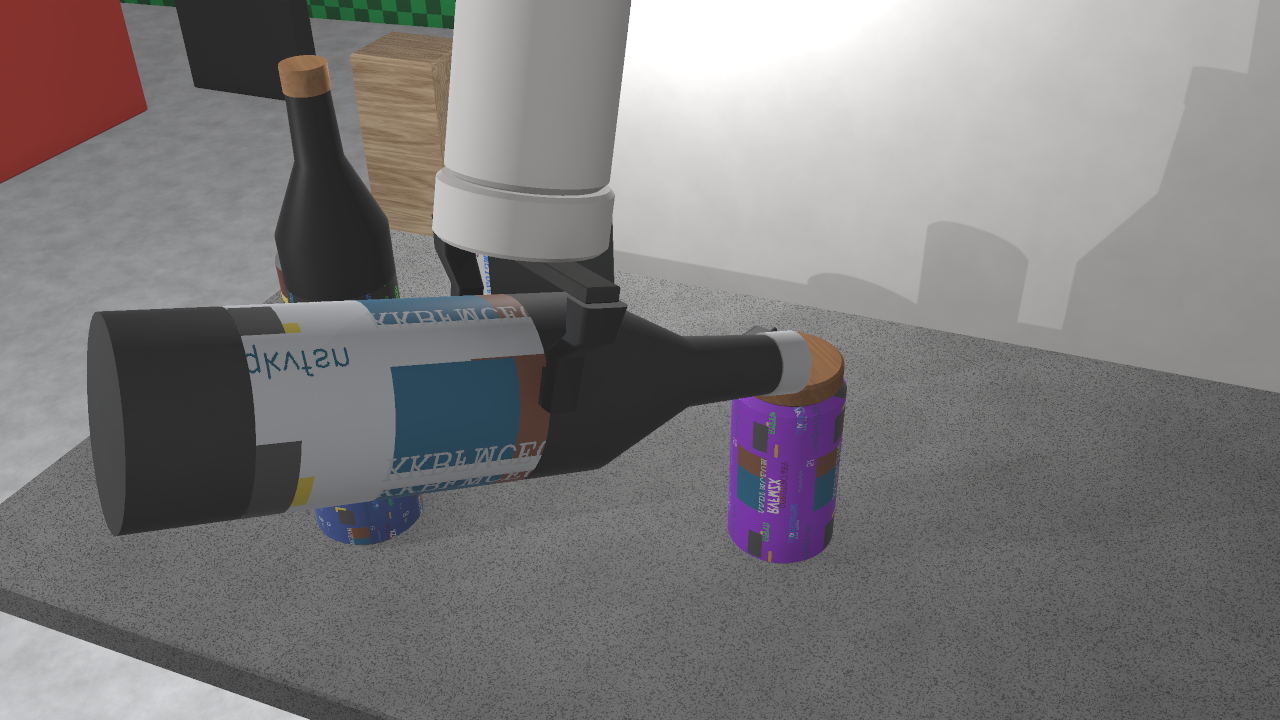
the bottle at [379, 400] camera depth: 0.407 m.
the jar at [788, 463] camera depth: 0.726 m.
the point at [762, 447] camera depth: 0.725 m.
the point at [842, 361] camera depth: 0.722 m.
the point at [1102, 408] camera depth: 0.921 m.
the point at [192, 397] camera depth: 0.374 m.
